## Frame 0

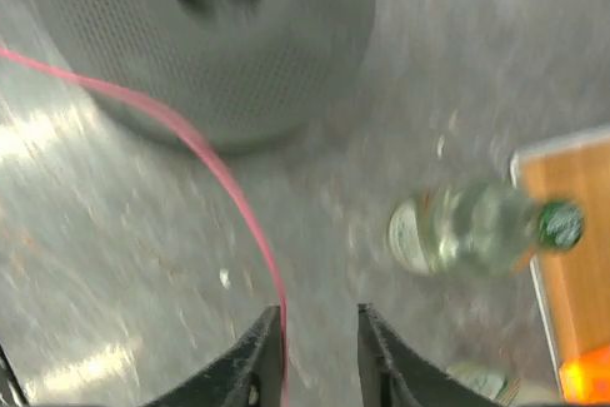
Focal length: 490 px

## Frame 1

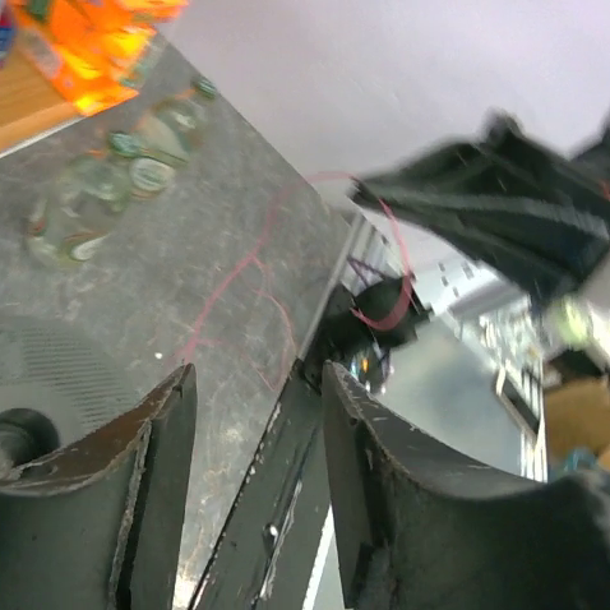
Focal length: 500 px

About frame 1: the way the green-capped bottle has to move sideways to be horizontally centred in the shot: right.
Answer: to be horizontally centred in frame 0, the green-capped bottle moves left.
